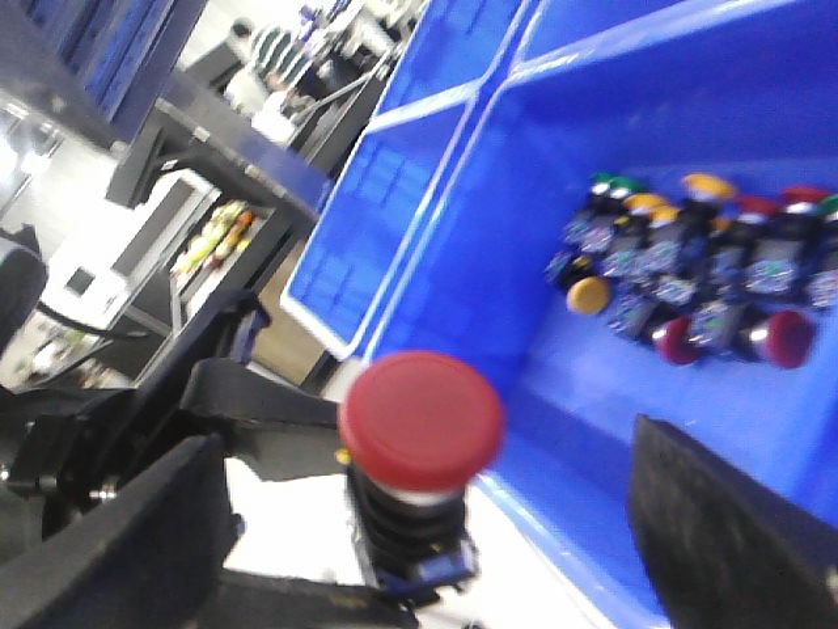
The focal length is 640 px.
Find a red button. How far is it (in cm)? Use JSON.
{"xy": [420, 418], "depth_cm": 14.9}
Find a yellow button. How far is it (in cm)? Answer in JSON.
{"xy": [589, 295], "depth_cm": 59.7}
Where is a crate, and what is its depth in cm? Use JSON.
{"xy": [723, 88], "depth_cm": 44.7}
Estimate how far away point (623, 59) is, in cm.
47.2
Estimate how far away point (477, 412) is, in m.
0.150
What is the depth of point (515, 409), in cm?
65.0
